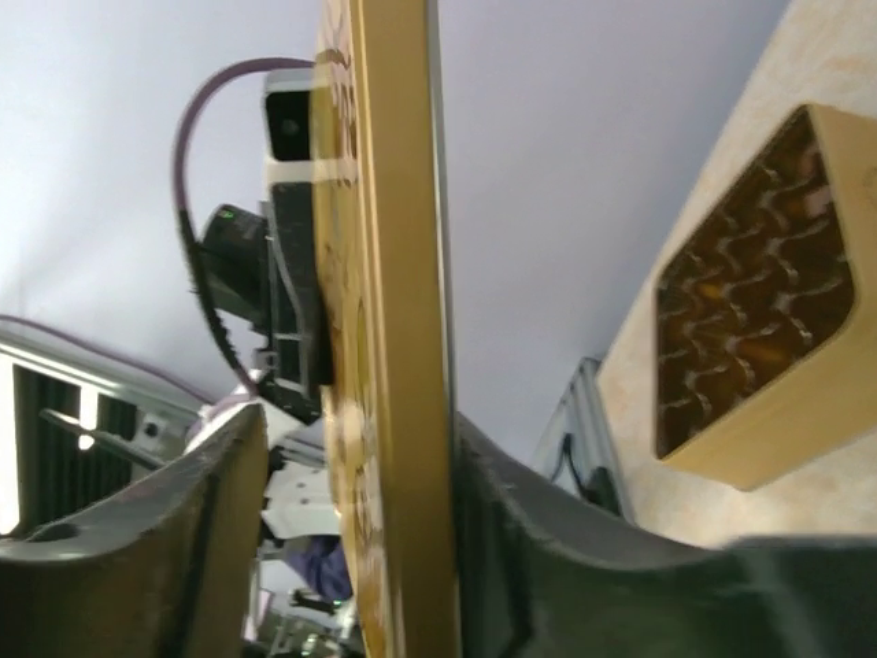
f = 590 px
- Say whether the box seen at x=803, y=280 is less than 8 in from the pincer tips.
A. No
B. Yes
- A
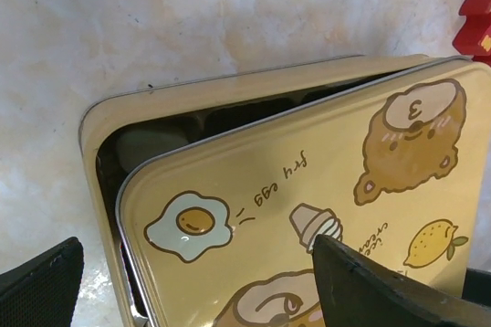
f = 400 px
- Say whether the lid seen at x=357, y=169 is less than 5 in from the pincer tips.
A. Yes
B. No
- A
